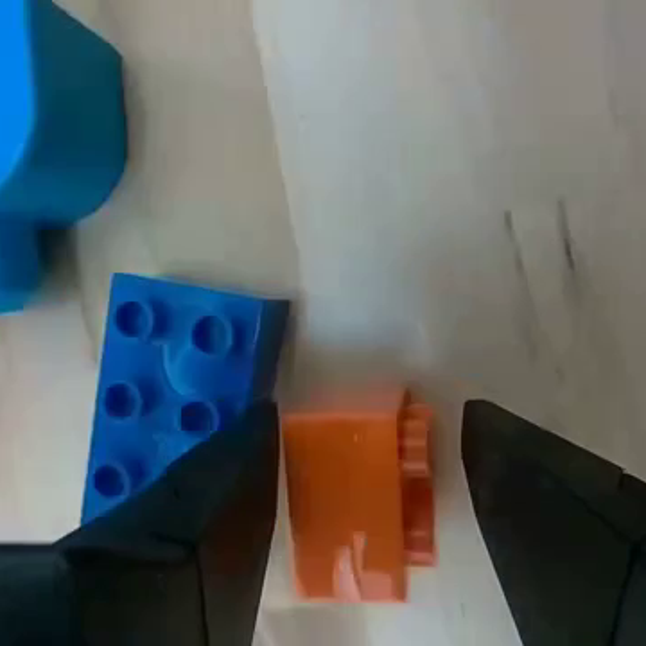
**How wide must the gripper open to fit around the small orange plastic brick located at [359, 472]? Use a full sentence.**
The true width of the small orange plastic brick located at [359, 472] is 2.4 cm.

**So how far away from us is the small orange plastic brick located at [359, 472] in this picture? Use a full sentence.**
Looking through the camera, the small orange plastic brick located at [359, 472] is about 9.7 cm away.

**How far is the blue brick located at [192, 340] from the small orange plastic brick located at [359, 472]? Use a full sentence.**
The Euclidean distance from the blue brick located at [192, 340] to the small orange plastic brick located at [359, 472] measures 4.0 cm.

